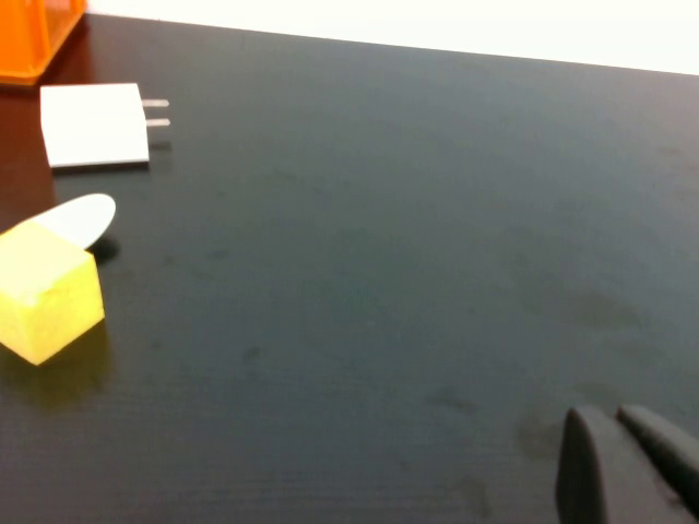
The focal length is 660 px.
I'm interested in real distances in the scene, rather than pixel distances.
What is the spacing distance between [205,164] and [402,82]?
0.20 m

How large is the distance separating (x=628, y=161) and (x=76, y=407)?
39.7 centimetres

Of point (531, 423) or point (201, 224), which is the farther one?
point (201, 224)

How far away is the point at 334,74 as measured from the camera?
518 mm

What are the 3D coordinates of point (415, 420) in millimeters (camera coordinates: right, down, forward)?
(28, 60, 275)

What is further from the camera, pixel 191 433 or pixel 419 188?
pixel 419 188

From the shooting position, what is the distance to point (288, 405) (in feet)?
0.89

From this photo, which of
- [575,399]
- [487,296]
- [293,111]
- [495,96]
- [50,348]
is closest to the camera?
[50,348]

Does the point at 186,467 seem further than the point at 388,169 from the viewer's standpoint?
No

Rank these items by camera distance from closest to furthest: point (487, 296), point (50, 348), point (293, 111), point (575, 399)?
point (50, 348) → point (575, 399) → point (487, 296) → point (293, 111)

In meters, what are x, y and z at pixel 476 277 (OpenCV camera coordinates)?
(0.069, 0.001, 0.352)

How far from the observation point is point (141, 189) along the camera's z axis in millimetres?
370

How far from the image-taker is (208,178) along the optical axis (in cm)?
38.8

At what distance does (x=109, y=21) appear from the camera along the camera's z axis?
1.752 feet

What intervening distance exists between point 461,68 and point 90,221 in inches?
14.32

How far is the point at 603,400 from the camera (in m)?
0.30

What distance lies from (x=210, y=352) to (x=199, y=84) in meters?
0.26

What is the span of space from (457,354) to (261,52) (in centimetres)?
33.2

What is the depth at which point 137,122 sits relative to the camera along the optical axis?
37.4 centimetres

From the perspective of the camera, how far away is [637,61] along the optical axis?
0.62 meters

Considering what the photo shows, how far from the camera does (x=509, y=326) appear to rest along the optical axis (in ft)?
1.07

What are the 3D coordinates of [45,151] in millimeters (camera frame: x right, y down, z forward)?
(-174, -72, 386)

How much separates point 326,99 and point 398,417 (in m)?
0.28
